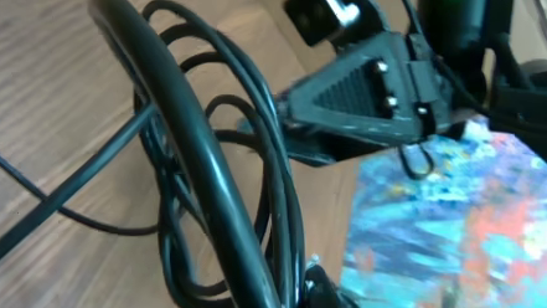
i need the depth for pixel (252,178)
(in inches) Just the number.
22.6
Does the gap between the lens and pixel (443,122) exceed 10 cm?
Yes.
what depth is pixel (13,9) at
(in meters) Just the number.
0.374
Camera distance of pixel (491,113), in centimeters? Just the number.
28.9
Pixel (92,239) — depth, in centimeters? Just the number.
36.0
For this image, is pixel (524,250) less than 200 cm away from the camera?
Yes.
